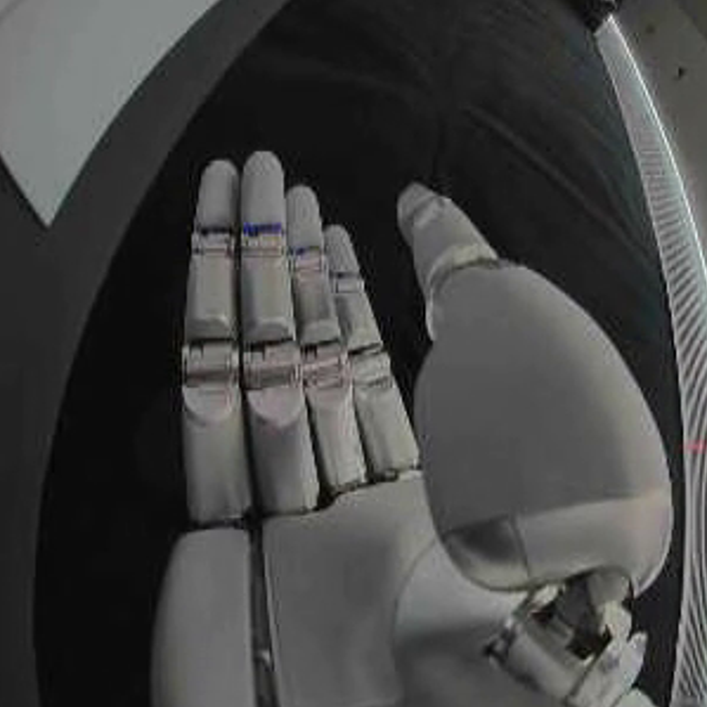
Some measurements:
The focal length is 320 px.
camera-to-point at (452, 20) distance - 93.4cm
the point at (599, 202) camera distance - 96.9cm
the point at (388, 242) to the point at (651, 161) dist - 172.5cm
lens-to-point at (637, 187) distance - 111.6cm
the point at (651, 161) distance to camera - 110.2cm
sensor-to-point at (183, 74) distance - 23.9cm
